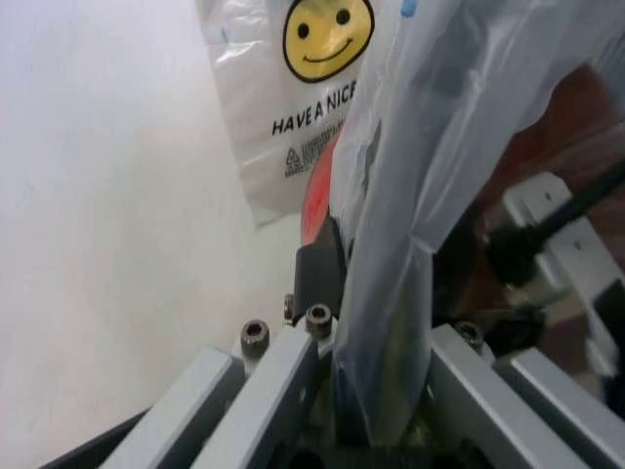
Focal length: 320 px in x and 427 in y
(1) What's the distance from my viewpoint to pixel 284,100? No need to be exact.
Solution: approx. 43 cm
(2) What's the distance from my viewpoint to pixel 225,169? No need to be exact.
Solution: approx. 46 cm
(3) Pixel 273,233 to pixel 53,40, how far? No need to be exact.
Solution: approx. 33 cm
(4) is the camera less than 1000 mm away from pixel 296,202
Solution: yes
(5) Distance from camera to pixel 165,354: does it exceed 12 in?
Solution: yes
